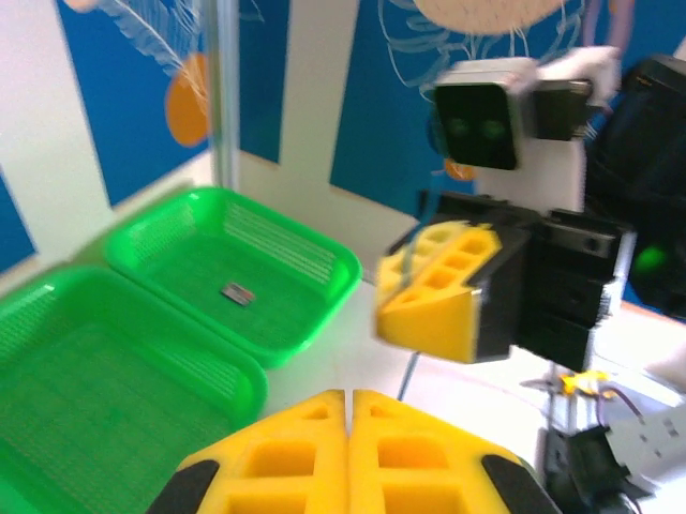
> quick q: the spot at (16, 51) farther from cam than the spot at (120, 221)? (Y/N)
N
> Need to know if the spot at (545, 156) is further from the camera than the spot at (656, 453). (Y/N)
N
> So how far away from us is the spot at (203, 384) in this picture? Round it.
60 cm
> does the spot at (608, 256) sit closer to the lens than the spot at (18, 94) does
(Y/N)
Y
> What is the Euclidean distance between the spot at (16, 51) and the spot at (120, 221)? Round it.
29 cm
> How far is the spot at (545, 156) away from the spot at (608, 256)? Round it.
5 cm
